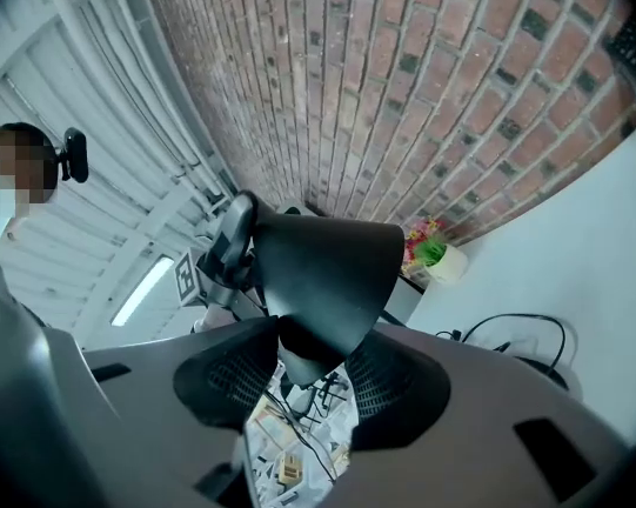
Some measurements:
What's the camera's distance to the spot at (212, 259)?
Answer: About 18.6 cm from the camera.
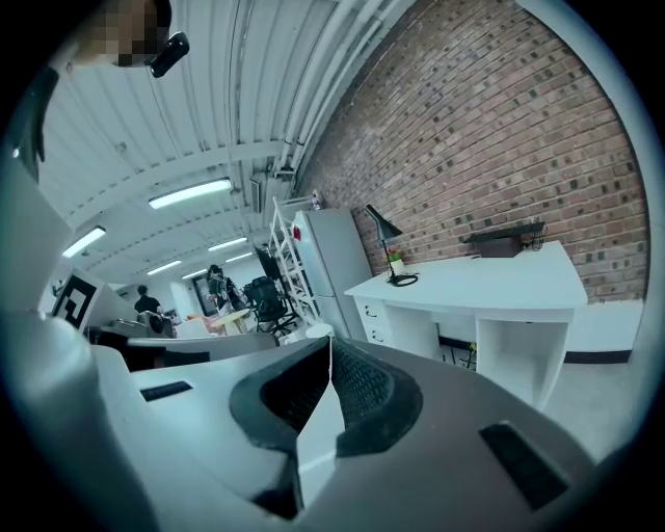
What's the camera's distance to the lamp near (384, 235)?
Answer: About 81.5 cm from the camera.
